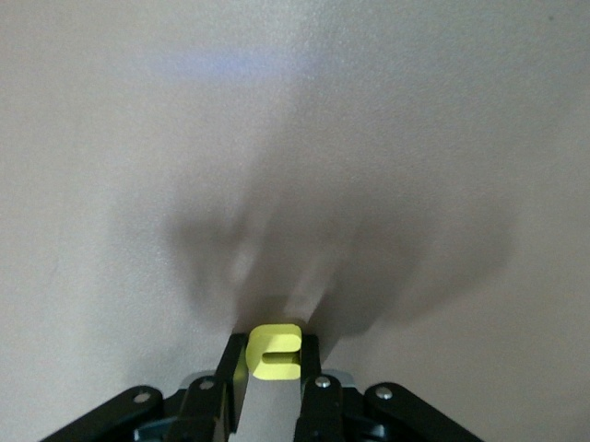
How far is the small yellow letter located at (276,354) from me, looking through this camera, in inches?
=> 6.0in
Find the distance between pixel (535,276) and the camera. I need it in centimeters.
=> 14.8cm
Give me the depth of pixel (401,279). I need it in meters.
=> 0.148m
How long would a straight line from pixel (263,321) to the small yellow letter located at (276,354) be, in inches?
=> 0.6in
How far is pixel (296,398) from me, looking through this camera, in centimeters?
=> 16.6cm
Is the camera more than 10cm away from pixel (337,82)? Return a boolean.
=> true
